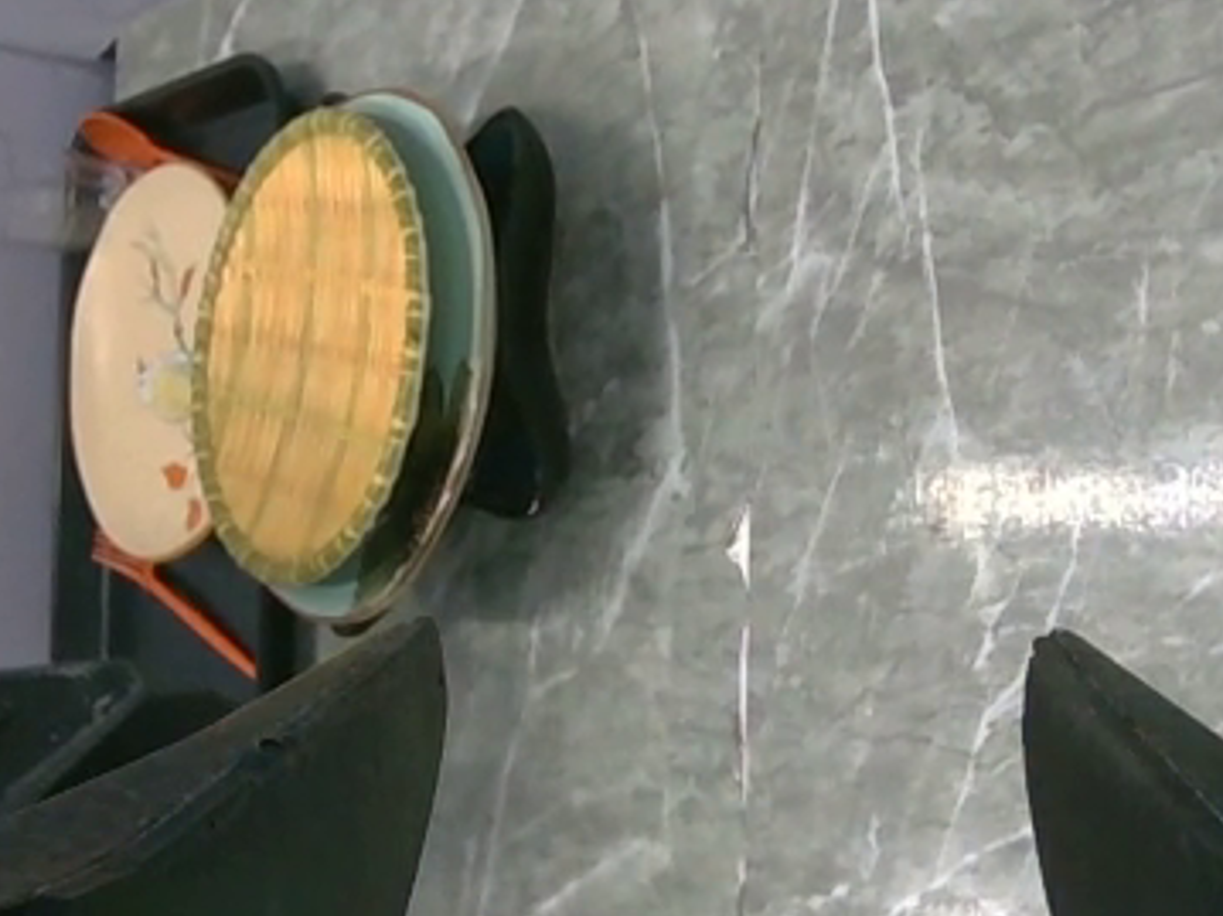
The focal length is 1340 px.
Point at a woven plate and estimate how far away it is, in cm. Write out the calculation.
Pixel: (311, 338)
Edges: (288, 579), (331, 111)
Size in the image = √((331 - 288)² + (579 - 111)²) = 470 px
Actual size ≈ 17.4 cm
Distance from the camera = focal length · actual size / size in the image = 1340 · 17.4 / 470 = 49.6 cm
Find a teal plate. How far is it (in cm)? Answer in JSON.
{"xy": [373, 583], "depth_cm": 46.6}
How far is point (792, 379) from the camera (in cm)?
42.8
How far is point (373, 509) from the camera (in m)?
0.454
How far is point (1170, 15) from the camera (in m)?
0.345
